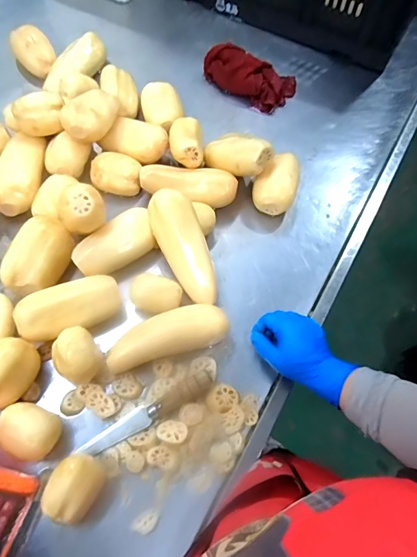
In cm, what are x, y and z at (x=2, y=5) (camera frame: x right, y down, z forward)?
(-52.0, -68.7, 99.7)

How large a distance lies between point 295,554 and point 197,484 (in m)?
0.32

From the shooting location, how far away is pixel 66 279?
0.65 meters

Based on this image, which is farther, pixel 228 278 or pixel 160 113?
pixel 160 113

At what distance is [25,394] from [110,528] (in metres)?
0.21

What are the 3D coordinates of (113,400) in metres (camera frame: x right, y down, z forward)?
(-0.135, 0.174, 0.562)

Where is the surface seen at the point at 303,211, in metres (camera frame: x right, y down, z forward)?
(0.177, -0.123, 0.733)

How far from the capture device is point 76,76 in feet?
2.56

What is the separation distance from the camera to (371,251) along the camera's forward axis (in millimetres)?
1510

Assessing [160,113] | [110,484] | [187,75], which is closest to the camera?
[110,484]

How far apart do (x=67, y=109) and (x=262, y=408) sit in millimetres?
571

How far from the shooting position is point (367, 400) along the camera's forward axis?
0.46 meters

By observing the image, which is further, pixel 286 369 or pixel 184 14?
pixel 184 14

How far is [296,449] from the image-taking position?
122.4 centimetres

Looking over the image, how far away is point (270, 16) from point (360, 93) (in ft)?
0.99

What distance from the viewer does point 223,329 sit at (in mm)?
584

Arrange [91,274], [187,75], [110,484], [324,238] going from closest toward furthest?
[110,484] → [91,274] → [324,238] → [187,75]

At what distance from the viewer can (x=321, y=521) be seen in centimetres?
23.9

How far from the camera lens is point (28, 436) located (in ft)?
1.64

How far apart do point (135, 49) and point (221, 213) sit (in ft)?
1.81

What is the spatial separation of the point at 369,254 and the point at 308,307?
3.241 ft

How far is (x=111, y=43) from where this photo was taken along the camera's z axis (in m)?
0.98

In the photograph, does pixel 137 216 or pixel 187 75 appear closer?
pixel 137 216
